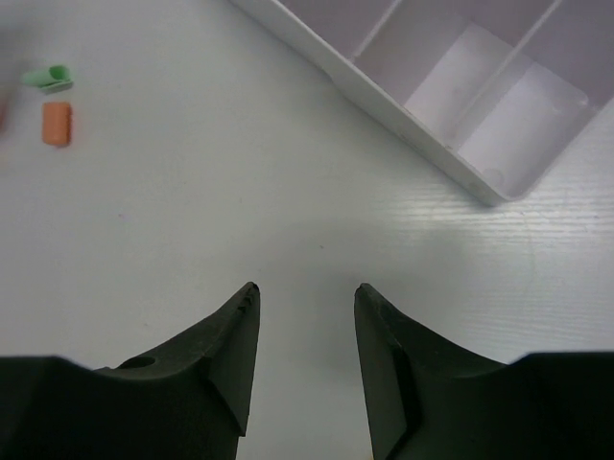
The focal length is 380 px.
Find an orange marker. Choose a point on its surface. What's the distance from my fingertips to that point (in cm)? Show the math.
Where the fingertips would meet: at (306, 291), depth ≈ 14.9 cm
Orange marker: at (56, 112), depth ≈ 35.9 cm
Ahead = object depth - fingertip depth = 35.9 - 14.9 = 21.0 cm
Right of the fingertips ≈ -24.4 cm
Down from the fingertips ≈ -13.9 cm
Total distance = sqrt(ahead^2 + right^2 + down^2) = sqrt(21.0^2 + (-24.4)^2 + (-13.9)^2) = 35.1 cm
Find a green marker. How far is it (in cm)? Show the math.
Location: (54, 79)
Edges: (27, 85), (69, 75)
Apparent span = sqrt((69 - 27)^2 + (85 - 75)^2) = 43 px
Physical span ≈ 4.3 cm
Distance from the camera = focal length * physical span / apparent span = 380 * 4.3 / 43 = 38.0 cm
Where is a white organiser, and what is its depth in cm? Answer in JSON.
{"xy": [489, 85], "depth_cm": 24.2}
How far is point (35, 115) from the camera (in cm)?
38.8
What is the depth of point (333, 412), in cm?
28.5
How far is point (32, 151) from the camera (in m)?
0.389
